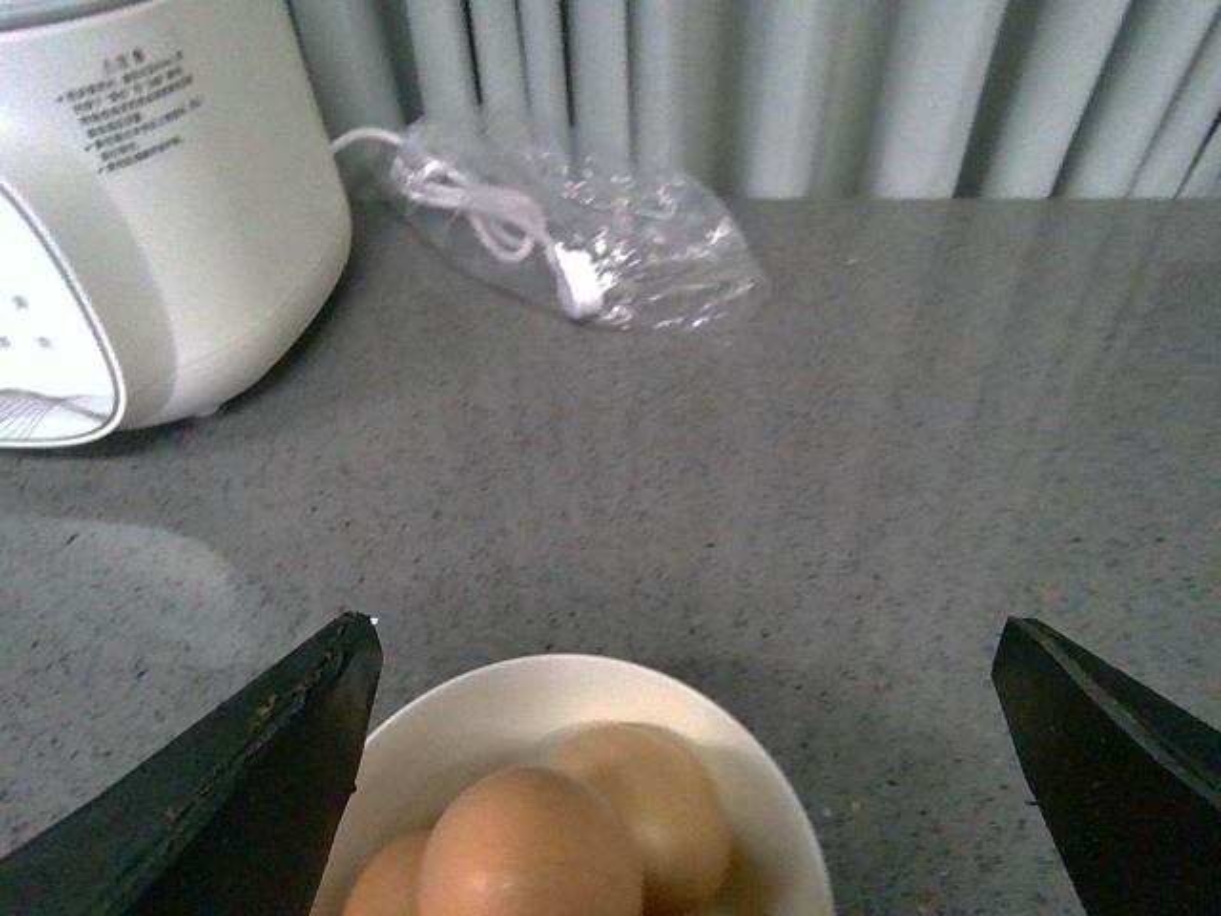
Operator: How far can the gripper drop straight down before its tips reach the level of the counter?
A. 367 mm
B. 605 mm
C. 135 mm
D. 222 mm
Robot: C.
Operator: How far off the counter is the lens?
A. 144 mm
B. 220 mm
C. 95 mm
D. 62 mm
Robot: B.
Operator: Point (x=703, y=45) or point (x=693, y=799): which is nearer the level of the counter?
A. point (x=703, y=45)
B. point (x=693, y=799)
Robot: B.
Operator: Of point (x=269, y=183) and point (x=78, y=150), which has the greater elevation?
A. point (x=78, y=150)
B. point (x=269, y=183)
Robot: A.
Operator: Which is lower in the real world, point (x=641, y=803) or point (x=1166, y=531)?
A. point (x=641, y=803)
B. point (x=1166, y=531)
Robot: B.
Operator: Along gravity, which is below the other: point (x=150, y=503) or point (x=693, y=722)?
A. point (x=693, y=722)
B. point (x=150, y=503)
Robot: B.
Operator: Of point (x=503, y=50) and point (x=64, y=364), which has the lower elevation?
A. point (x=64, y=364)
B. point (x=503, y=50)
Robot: A.
